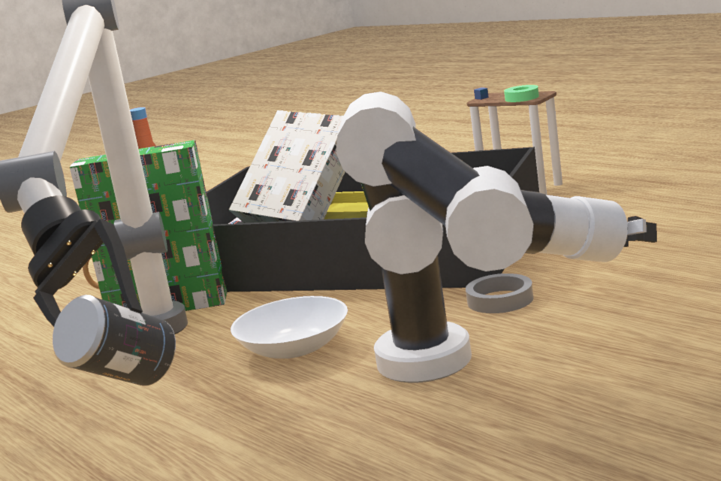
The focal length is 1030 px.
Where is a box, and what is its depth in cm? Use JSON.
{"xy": [292, 170], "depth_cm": 178.1}
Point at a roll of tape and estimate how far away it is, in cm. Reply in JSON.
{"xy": [499, 301], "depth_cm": 148.4}
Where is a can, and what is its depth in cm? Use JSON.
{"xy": [113, 341], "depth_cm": 102.3}
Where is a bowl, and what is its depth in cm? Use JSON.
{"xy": [290, 326], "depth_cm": 153.7}
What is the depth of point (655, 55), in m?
3.336
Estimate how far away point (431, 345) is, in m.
1.324
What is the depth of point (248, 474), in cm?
115.8
